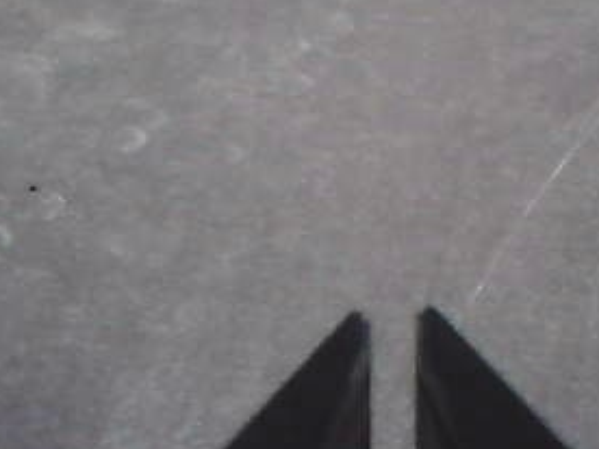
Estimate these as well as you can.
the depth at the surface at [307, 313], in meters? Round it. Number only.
0.29
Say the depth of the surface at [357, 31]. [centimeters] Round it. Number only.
42
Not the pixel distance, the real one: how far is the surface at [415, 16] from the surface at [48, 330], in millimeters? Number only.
229
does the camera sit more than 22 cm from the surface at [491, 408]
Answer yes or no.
No
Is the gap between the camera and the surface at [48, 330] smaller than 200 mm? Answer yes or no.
No
